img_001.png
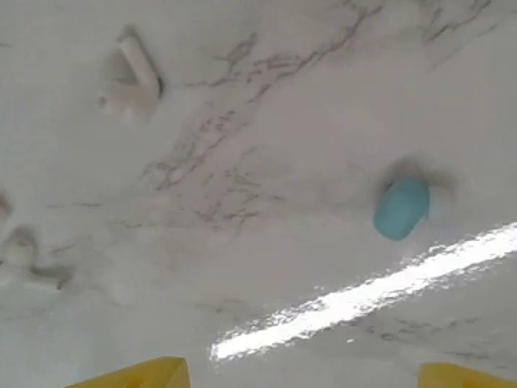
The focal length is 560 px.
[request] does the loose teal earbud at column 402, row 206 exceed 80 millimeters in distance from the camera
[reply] yes
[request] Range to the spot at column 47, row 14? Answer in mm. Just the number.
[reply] 211
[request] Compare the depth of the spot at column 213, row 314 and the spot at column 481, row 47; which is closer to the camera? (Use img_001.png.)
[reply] spot at column 481, row 47
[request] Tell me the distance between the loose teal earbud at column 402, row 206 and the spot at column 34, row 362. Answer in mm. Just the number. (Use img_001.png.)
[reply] 196
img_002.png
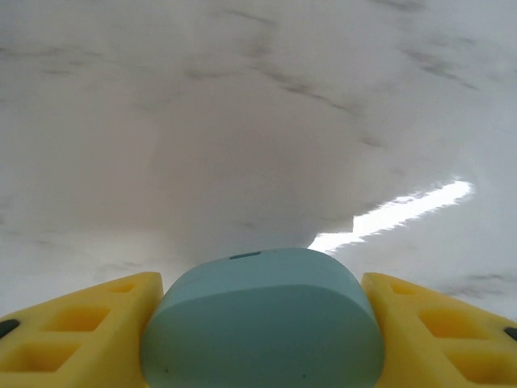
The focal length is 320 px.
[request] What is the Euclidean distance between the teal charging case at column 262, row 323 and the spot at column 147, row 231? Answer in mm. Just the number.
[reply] 61
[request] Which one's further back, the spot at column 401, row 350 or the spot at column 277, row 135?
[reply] spot at column 277, row 135
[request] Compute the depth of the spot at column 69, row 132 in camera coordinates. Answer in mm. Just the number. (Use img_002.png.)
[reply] 100
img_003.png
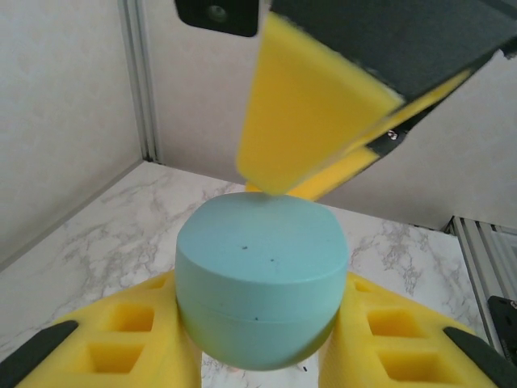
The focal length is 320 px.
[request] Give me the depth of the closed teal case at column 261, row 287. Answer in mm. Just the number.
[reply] 60
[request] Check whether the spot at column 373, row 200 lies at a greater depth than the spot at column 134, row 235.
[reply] yes
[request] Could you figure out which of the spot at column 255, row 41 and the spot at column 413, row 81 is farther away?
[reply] spot at column 255, row 41
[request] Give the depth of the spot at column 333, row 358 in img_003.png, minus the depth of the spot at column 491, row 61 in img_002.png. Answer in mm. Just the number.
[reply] -29
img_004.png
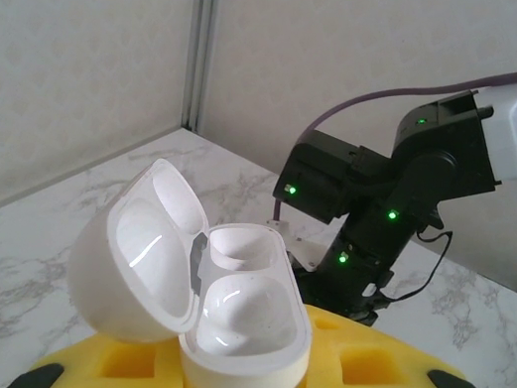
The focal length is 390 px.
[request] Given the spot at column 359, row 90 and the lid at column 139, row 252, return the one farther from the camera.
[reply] spot at column 359, row 90
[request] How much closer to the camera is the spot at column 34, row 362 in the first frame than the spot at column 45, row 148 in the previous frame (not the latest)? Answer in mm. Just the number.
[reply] 258
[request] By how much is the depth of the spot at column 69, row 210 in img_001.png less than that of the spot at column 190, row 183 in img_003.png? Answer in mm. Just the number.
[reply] 469
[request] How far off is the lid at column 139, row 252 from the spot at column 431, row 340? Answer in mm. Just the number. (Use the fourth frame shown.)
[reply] 527
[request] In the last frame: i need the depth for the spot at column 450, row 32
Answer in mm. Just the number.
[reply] 591
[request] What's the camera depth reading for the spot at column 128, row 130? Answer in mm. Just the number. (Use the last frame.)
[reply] 739
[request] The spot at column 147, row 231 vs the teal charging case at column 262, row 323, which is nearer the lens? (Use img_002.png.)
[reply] teal charging case at column 262, row 323
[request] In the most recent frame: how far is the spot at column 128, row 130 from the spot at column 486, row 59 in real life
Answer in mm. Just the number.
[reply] 606
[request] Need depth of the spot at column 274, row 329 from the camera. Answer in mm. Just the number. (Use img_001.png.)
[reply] 231
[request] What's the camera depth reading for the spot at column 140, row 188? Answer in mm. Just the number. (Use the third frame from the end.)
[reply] 107
